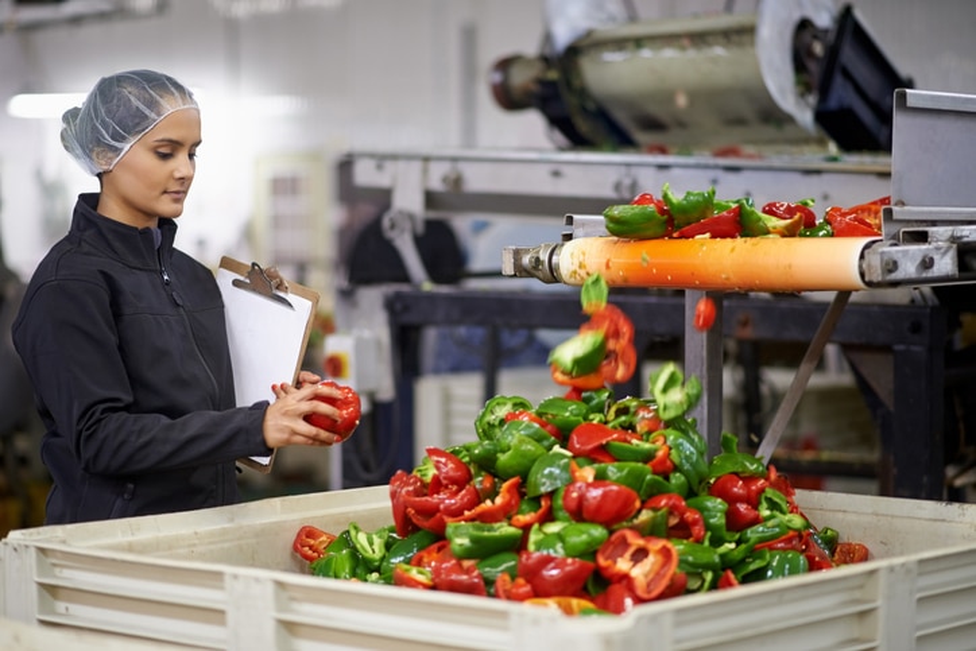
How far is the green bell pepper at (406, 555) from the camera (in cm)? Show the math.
Edges: (380, 576), (432, 533)
Actual size ≈ 10.6 cm
Apparent size = √((432 - 380)² + (576 - 533)²) = 67 px
Focal length ≈ 1350 px
Depth = focal length · actual size / apparent size = 1350 · 10.6 / 67 = 213.6 cm
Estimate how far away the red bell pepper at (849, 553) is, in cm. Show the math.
Edges: (832, 555), (869, 551)
Actual size ≈ 6.6 cm
Apparent size = √((869 - 832)² + (555 - 551)²) = 37 px
Depth = focal length · actual size / apparent size = 1350 · 6.6 / 37 = 240.8 cm
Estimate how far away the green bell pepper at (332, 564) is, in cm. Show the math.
Edges: (311, 564), (358, 566)
Actual size ≈ 7.5 cm
Apparent size = √((358 - 311)² + (566 - 564)²) = 47 px
Depth = focal length · actual size / apparent size = 1350 · 7.5 / 47 = 215.4 cm
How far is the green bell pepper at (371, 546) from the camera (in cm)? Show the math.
Edges: (350, 523), (377, 569)
Actual size ≈ 8.7 cm
Apparent size = √((377 - 350)² + (569 - 523)²) = 53 px
Depth = focal length · actual size / apparent size = 1350 · 8.7 / 53 = 221.6 cm
